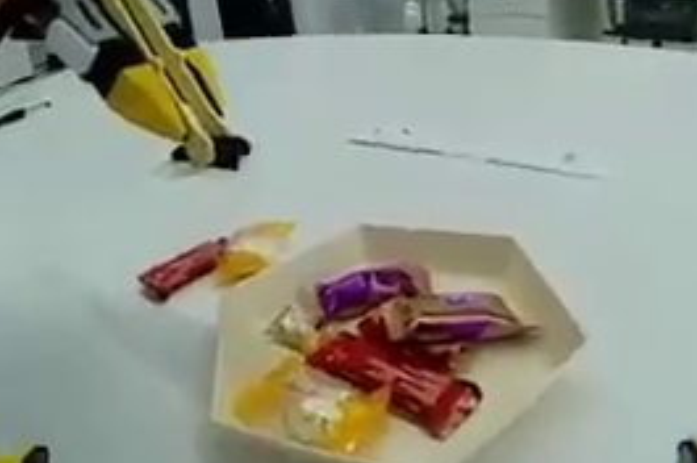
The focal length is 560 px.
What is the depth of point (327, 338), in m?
0.331
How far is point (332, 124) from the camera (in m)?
0.725
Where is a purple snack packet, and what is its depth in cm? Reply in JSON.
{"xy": [356, 293], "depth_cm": 34.8}
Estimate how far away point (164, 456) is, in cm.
27.0
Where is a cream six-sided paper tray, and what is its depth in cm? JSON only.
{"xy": [514, 372], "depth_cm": 29.2}
